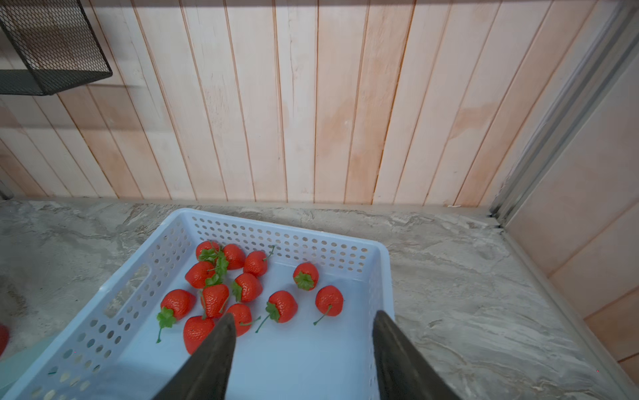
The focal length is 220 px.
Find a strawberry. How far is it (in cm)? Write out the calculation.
Location: (305, 275)
Edge pixels: (294, 270), (317, 281)
Span in the image = sqrt((317 - 294)**2 + (281 - 270)**2) = 25 px
Actual span ~ 3.8 cm
Distance = focal length * actual span / span in the image = 220 * 3.8 / 25 = 33.4 cm
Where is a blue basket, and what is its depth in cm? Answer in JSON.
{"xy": [105, 360], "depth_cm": 26.2}
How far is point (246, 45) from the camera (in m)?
0.363
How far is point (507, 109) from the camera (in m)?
0.387
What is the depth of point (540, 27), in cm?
32.4
